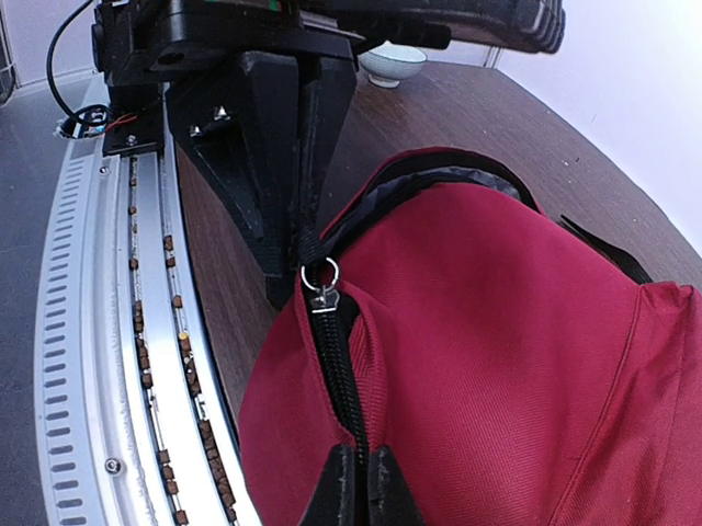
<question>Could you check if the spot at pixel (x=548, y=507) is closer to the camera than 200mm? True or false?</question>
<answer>True</answer>
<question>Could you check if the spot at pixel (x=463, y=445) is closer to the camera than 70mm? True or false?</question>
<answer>False</answer>
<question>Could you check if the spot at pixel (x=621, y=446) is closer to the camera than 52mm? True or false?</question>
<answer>False</answer>
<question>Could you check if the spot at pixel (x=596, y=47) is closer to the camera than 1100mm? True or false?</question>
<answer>True</answer>
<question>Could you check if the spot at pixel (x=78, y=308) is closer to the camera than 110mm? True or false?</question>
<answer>False</answer>
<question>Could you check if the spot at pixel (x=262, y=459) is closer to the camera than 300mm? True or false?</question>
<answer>True</answer>
